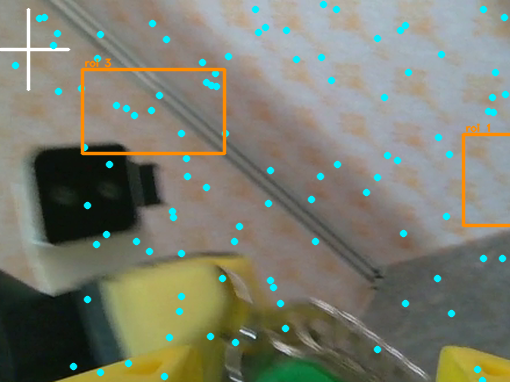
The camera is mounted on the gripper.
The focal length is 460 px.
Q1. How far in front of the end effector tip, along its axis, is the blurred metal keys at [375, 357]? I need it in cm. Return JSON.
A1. {"value_cm": 3.4}

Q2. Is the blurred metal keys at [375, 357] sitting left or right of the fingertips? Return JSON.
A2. {"value": "right"}

